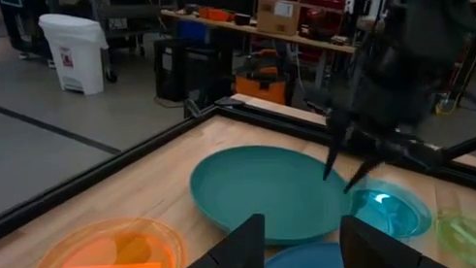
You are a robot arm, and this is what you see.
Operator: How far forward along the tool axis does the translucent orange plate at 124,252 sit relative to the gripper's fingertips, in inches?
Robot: 9.3 inches
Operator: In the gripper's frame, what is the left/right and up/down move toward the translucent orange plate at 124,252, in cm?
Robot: 20.3 centimeters to the left, 16.5 centimeters down
